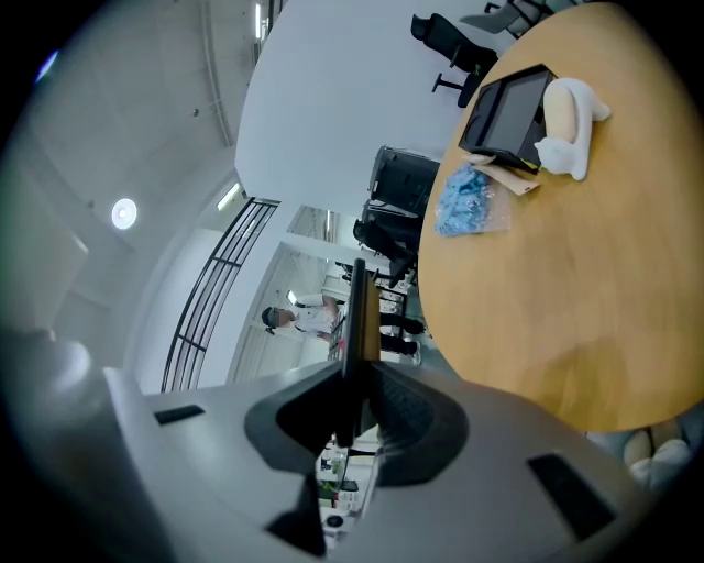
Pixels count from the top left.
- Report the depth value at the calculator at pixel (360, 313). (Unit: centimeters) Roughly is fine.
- 10 centimeters.
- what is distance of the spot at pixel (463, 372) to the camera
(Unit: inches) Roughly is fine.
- 12 inches.
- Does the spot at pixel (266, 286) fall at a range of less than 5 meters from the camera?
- Yes.
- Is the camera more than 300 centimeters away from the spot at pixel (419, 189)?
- No.
